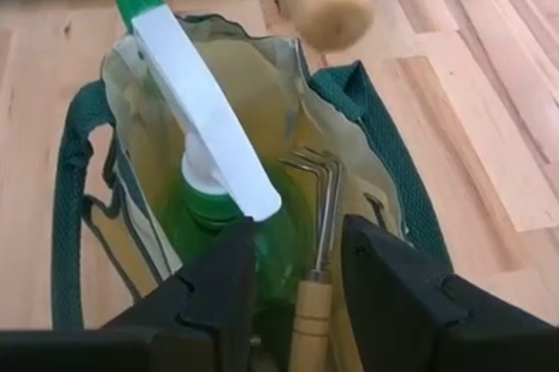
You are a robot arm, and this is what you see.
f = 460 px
(1) How far should I advance the hand so its fingertips are level with the green spray bottle near (209, 168)? Roughly is fine. Write numbers in words.
Solution: forty-eight millimetres
(2) Is the green spray bottle near (209, 168) leftward or rightward of the gripper?
Solution: left
